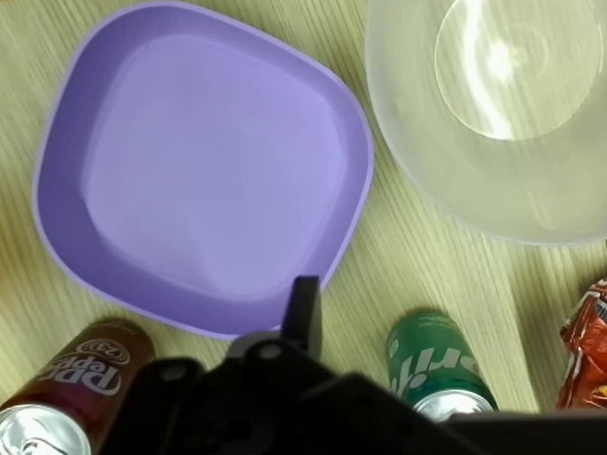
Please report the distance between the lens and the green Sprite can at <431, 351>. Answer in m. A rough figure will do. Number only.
0.31
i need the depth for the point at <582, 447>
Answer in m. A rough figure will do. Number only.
0.08
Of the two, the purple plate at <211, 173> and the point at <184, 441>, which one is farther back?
purple plate at <211, 173>
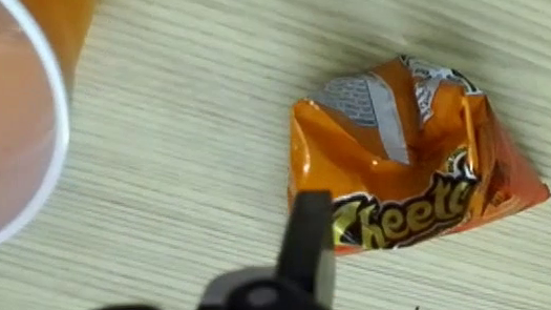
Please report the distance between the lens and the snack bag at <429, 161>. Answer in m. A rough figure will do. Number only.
0.25
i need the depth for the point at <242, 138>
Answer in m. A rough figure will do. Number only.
0.32
